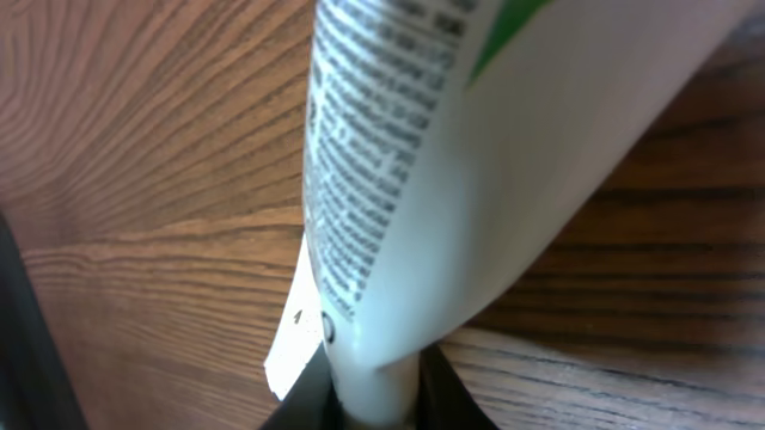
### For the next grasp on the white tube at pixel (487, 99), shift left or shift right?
Right

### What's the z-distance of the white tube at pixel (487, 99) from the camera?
Approximately 5.0 centimetres

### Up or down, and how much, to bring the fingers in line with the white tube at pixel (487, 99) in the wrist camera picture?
6.4 centimetres up

